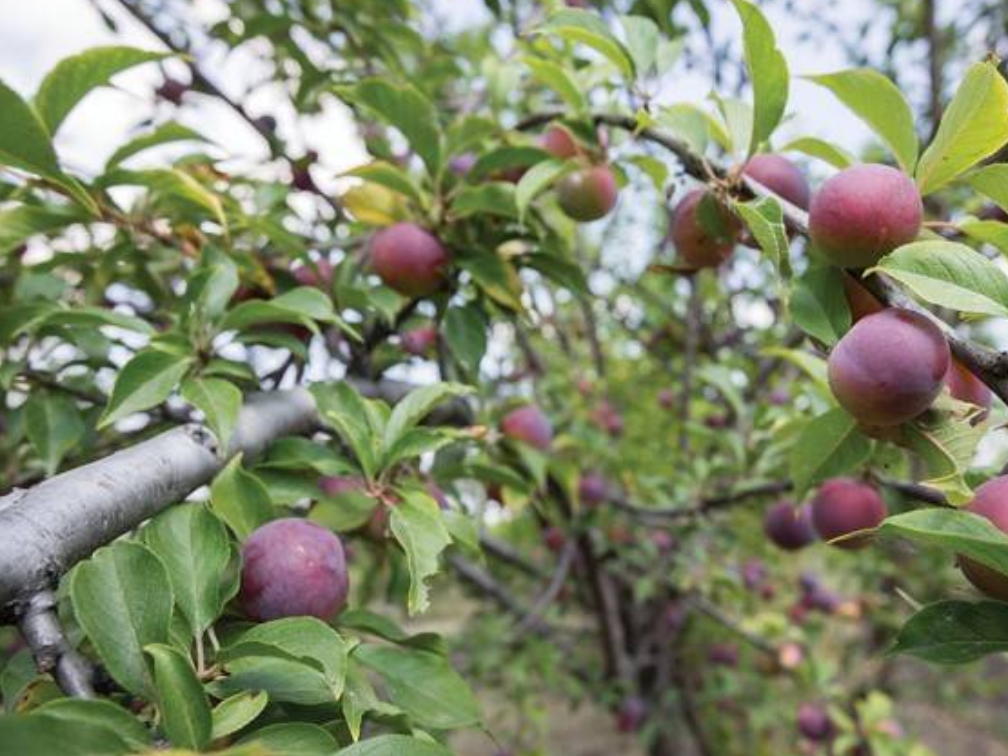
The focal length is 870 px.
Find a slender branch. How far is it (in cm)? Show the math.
Location: (53, 646)
Edges: (28, 600), (84, 696)
Size in pixels = sqrt((84 - 28)^2 + (696 - 600)^2) = 111 px
Actual size: about 3.2 cm
Distance = focal length * actual size / size in pixels = 870 * 3.2 / 111 = 25.1 cm
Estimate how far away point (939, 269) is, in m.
0.294
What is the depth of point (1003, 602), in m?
0.274
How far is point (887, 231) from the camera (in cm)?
30.5
